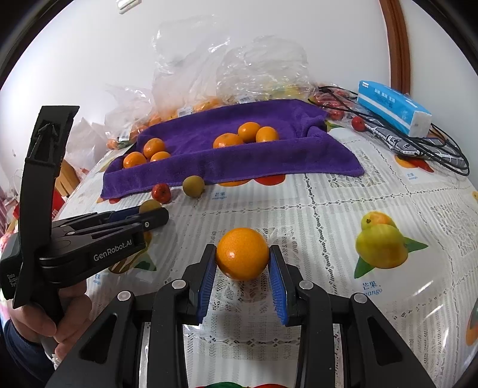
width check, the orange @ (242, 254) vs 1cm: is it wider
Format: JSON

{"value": true}

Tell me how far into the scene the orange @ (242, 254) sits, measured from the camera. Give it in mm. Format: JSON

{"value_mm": 102}

